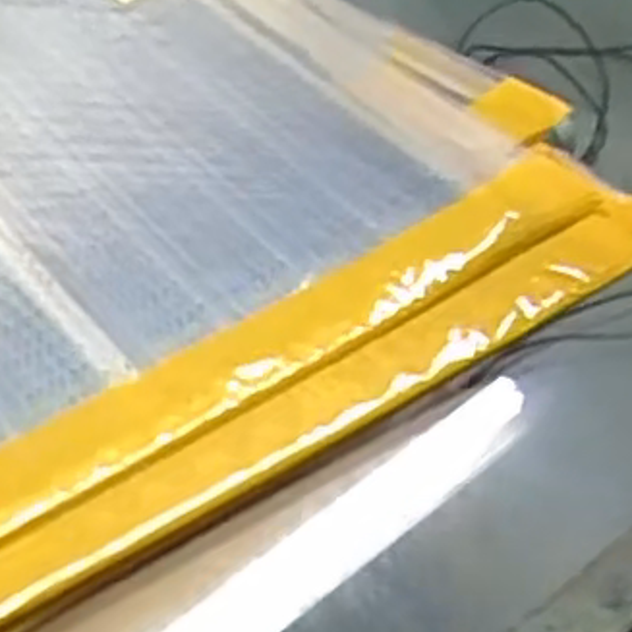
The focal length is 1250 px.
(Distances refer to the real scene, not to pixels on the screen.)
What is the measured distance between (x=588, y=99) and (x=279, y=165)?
415 millimetres

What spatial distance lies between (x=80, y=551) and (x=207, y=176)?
7.33 inches

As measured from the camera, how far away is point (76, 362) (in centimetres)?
44.8

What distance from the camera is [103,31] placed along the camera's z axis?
0.614 metres

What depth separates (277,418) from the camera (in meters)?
0.438

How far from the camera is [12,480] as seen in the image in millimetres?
412

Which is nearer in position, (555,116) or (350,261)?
(350,261)

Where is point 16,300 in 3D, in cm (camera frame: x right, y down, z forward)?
(-11.5, -0.6, 47.3)

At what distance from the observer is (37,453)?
418 millimetres

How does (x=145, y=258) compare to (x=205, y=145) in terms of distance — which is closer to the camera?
(x=145, y=258)

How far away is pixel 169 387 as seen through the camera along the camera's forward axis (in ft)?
1.442

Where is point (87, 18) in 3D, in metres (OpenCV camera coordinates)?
(-0.114, -0.148, 0.627)

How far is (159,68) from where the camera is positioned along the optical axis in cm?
58.7

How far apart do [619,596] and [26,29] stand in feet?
1.317

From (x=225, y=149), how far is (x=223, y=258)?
0.065 metres

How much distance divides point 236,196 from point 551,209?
12.6 cm

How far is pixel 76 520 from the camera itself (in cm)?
40.1

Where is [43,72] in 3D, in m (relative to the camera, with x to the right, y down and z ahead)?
(-0.129, -0.115, 0.591)

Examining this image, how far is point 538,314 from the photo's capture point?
1.540 ft

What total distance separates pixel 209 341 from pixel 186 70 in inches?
7.13
